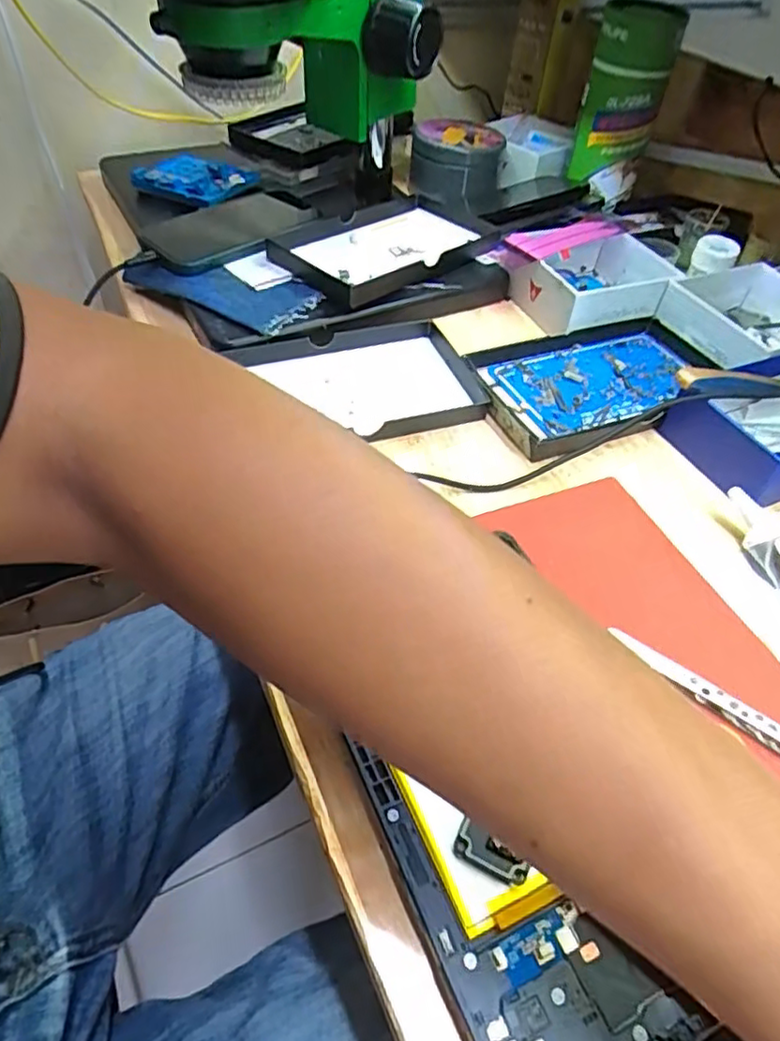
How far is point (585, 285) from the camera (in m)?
0.471
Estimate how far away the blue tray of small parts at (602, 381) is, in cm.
43.4
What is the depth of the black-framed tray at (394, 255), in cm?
50.8
